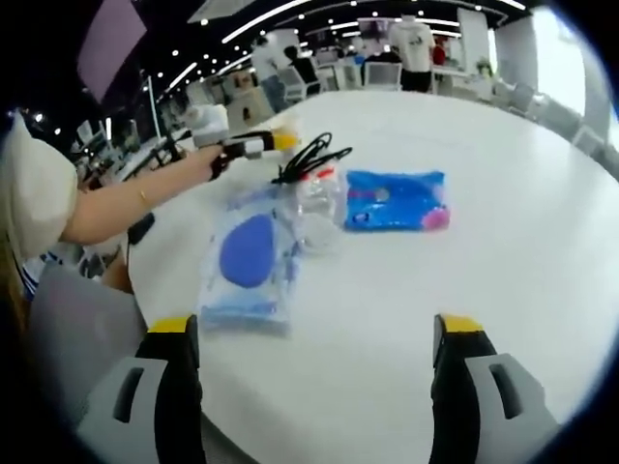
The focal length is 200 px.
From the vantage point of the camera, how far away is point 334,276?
20.2 cm

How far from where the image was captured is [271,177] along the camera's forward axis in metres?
0.376

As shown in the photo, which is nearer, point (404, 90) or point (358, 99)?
point (358, 99)

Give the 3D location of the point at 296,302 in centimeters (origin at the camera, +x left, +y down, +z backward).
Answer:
(1.7, 7.2, -19.1)

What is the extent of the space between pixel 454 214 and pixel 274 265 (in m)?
0.229

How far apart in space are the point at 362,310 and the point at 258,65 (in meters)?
3.843

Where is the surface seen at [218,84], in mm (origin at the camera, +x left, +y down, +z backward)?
(2538, -3818, -4019)

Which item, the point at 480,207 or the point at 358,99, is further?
the point at 358,99

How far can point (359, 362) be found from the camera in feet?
0.451

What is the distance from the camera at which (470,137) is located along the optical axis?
13.67 inches

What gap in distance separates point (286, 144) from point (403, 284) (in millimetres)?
273

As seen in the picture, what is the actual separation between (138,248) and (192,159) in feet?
0.856

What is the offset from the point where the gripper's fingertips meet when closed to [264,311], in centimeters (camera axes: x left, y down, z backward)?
(5.7, 2.2, -4.8)

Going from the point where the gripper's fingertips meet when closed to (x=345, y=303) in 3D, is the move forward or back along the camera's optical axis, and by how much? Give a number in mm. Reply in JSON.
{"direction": "forward", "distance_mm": 52}

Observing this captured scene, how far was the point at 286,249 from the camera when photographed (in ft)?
0.762

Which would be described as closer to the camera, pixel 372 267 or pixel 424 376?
pixel 424 376

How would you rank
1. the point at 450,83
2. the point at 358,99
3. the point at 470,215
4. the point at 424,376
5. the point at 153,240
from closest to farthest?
the point at 424,376
the point at 470,215
the point at 153,240
the point at 358,99
the point at 450,83

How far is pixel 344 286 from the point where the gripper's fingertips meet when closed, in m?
0.066

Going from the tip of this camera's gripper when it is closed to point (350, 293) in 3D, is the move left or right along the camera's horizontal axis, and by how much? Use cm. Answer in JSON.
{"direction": "right", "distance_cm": 2.3}

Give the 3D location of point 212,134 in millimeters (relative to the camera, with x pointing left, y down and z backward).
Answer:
(165, -152, -279)

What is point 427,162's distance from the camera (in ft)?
0.992

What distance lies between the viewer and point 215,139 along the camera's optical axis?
28.7cm

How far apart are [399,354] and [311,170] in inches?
8.67

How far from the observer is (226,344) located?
16.9 centimetres

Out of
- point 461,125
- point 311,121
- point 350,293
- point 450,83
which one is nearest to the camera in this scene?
point 350,293

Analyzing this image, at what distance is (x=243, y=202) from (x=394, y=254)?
0.759ft

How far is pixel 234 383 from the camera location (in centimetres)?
13.9
